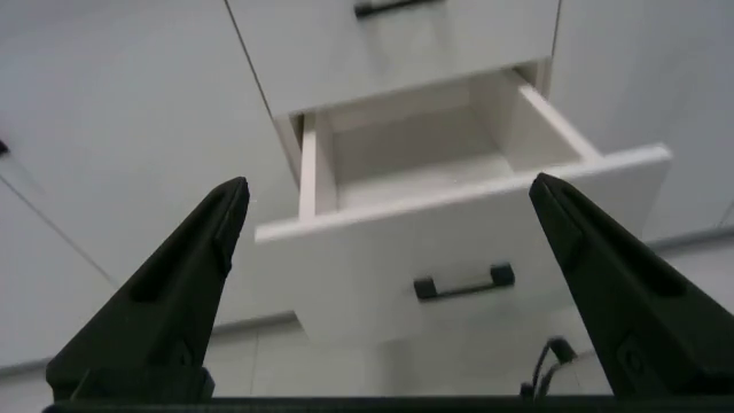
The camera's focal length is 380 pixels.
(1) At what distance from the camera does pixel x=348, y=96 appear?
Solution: 483 mm.
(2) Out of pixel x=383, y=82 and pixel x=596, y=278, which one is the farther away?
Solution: Pixel x=383, y=82.
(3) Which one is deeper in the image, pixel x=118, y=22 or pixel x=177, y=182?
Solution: Pixel x=177, y=182.
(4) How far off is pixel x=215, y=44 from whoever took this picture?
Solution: 427 mm.
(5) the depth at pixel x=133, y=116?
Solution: 472 mm.
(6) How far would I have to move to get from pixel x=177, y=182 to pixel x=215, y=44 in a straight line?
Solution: 211 mm.
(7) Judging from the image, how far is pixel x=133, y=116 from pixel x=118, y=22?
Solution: 111 mm.
